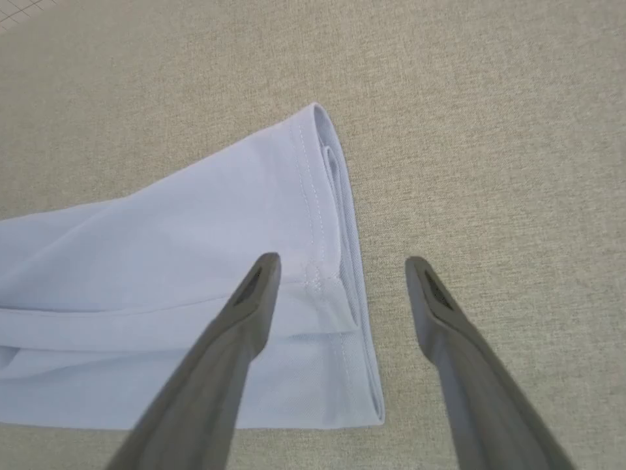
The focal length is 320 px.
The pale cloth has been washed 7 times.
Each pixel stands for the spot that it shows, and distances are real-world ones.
Operator: The spot at (305, 142) to the spot at (576, 143), how far?
Robot: about 14.3 cm
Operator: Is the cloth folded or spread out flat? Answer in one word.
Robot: Folded
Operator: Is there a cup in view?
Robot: No, there isn't.
Operator: Camera distance of the point located at (337, 260)?
Robot: about 17.1 cm
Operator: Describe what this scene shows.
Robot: A pale bluish-white piece of cloth with stitched edges lies folded on a beige, woven-looking surface. Two dark gripper fingers reach in from the bottom of the view, one over the cloth and the other over the bare surface.
Operator: How far is the spot at (21, 437) located from the point located at (337, 260)?
Robot: about 26.2 cm
Operator: closest to cam between the spot at (598, 391) and the spot at (145, 35)?
Robot: the spot at (598, 391)
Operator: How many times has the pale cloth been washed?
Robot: 7 times
